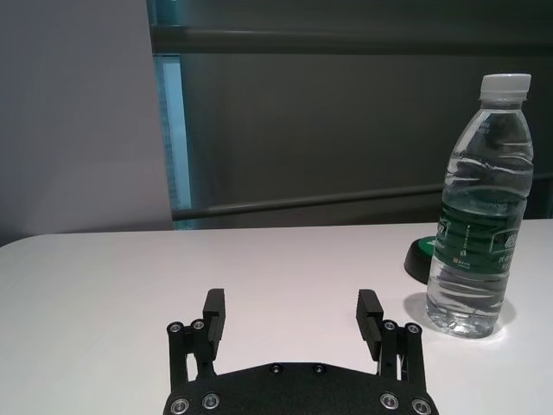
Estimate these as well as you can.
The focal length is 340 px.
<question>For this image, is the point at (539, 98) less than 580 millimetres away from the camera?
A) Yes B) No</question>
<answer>B)</answer>
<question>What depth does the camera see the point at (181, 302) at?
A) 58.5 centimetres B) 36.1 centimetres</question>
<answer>B)</answer>
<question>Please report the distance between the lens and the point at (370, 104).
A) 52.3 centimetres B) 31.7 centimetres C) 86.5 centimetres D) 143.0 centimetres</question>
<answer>C)</answer>
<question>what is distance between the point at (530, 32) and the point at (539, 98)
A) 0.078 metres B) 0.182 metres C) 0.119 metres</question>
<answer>B)</answer>
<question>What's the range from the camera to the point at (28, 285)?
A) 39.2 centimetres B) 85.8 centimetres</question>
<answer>A)</answer>
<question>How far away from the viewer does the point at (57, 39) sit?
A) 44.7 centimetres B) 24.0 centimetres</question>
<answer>A)</answer>
